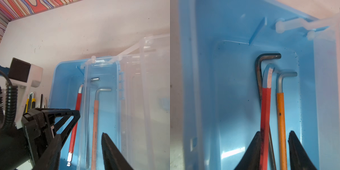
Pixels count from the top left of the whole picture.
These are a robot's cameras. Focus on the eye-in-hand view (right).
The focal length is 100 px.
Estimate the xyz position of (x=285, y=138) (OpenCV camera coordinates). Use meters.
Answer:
(0.050, 0.081, 0.149)

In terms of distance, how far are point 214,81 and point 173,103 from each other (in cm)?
4.3

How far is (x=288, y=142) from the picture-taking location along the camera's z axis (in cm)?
8.9

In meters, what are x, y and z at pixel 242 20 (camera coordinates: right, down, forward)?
(-0.011, -0.056, 0.091)

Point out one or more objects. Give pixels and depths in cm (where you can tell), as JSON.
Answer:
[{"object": "orange-sleeved hex key", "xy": [281, 117], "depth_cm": 14.7}, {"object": "light-blue case", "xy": [206, 76]}, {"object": "bare black hex key", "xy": [259, 70], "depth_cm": 13.9}, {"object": "red-sleeved hex key", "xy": [265, 112], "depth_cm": 9.4}]

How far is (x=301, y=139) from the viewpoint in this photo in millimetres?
169

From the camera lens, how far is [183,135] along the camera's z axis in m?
0.121

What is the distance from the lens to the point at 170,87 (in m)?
0.118

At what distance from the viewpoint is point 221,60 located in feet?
0.425

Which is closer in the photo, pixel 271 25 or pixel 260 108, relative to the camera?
pixel 271 25

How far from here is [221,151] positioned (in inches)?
5.10

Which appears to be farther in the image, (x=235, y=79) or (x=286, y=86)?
(x=286, y=86)

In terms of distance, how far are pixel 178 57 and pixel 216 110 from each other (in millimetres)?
67

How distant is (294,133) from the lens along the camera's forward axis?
0.082 meters

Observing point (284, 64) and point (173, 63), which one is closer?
point (173, 63)

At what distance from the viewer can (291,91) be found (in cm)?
16.2

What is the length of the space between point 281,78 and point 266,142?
9.3 centimetres

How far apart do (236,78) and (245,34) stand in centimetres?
5.3
